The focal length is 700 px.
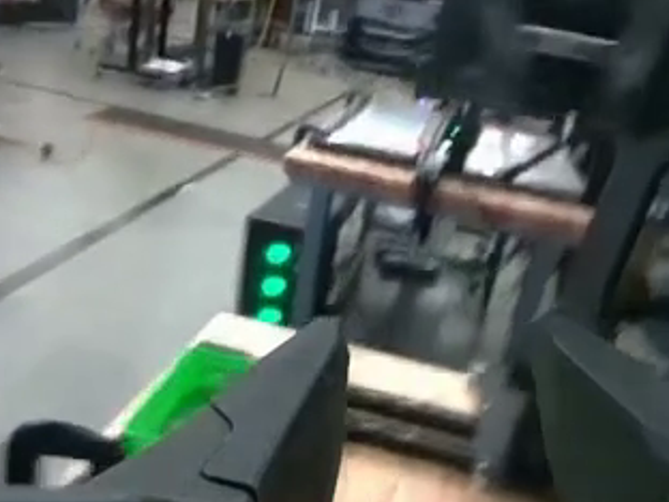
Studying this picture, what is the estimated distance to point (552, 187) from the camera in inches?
69.94

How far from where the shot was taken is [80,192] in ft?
11.77

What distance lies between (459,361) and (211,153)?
266.7cm

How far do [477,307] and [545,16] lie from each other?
2.62 meters

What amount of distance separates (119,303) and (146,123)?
263.5 centimetres

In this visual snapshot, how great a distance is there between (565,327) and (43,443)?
0.58 meters

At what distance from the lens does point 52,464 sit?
61.4 cm

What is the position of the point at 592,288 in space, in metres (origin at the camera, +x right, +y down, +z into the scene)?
(0.238, 0.034, 0.623)

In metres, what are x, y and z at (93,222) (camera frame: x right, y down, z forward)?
(-1.101, -0.136, 3.281)

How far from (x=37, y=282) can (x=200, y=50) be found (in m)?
3.26

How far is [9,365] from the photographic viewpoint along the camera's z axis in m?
2.19

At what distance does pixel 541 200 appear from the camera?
169.2 centimetres

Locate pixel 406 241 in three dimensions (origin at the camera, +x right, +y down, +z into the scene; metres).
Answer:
(0.307, -0.042, 2.900)

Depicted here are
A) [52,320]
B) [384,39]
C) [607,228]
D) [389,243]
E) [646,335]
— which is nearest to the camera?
[384,39]

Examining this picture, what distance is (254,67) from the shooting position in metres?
5.69

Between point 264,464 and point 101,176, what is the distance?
3.97 meters

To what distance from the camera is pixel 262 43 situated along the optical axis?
5.55m

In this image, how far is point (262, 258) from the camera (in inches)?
92.81

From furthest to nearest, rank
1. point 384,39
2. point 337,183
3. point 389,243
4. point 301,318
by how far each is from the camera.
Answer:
point 389,243 → point 301,318 → point 337,183 → point 384,39

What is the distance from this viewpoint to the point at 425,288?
111.59 inches

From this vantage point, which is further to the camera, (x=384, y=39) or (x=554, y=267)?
(x=554, y=267)

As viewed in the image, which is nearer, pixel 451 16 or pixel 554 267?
pixel 451 16

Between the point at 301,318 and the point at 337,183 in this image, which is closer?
the point at 337,183
